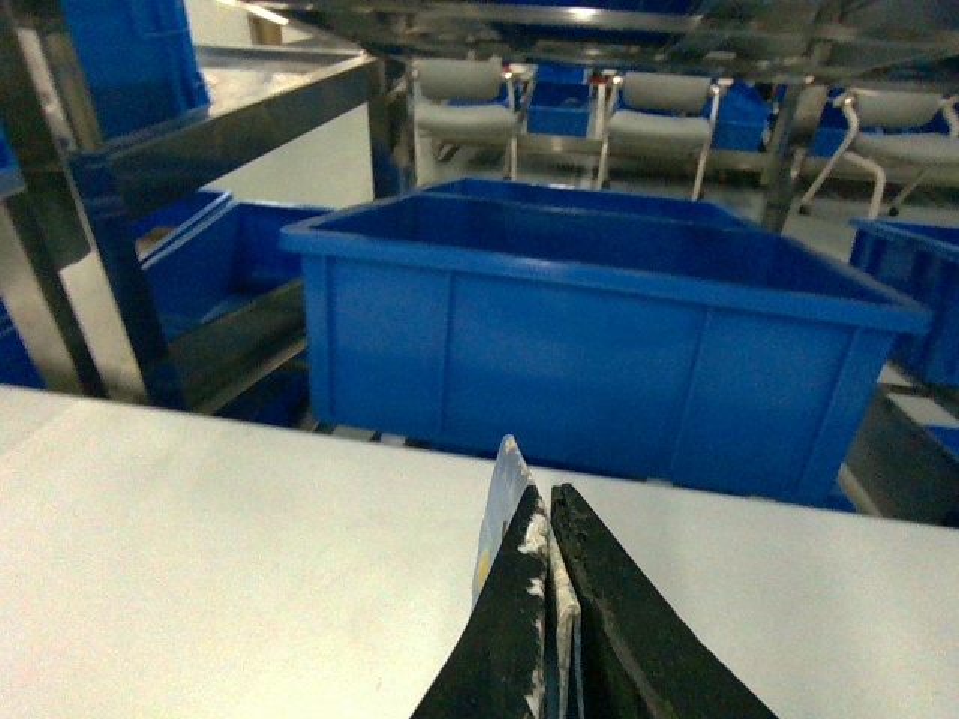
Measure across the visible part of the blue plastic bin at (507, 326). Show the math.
Actual size ≈ 43.8 cm
Edges: (305, 297), (873, 381)
Apparent size = √((873 - 305)² + (381 - 297)²) = 574 px
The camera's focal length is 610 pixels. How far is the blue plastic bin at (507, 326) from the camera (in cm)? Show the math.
Depth = focal length × actual size / apparent size = 610 × 43.8 / 574 = 46.5 cm
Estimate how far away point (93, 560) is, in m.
0.35
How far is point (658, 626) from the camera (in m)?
0.07
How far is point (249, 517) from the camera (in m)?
0.38
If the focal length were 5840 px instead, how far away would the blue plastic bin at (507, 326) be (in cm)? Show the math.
Depth = focal length × actual size / apparent size = 5840 × 43.8 / 574 = 445.6 cm
